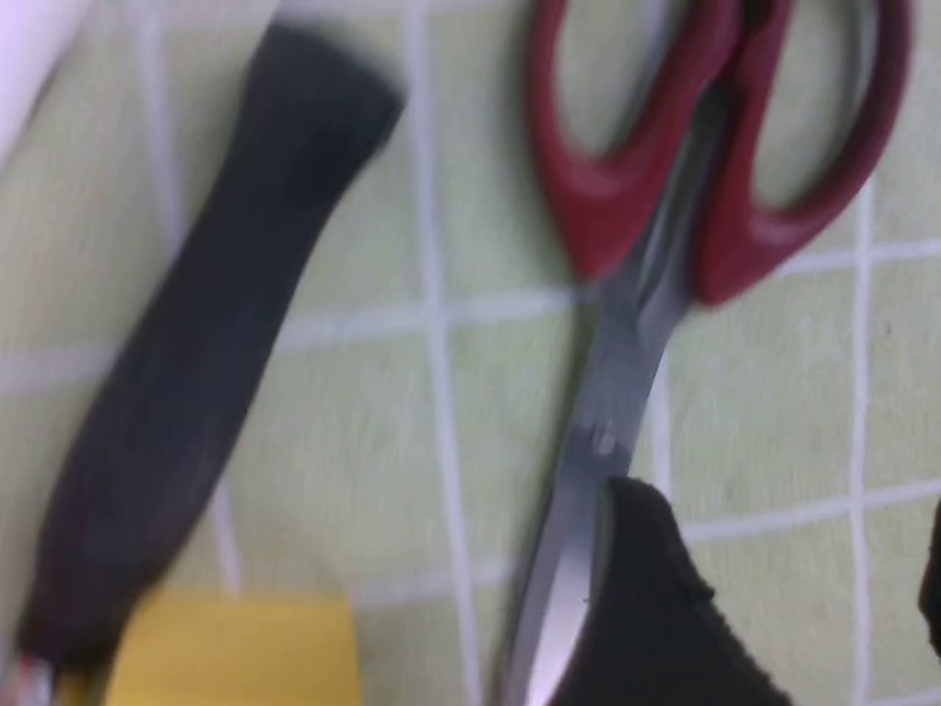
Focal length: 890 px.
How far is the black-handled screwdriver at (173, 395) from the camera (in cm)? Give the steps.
Actual size ≈ 10.9 cm
Edge pixels: (43, 660), (345, 48)
Size in the image = sqrt((345 - 43)^2 + (660 - 48)^2) = 682 px
Distance from the camera = focal length * actual size / size in the image = 890 * 10.9 / 682 = 14.2 cm
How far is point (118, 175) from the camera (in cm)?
13.8
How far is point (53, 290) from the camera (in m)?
0.140
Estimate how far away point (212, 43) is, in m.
0.136
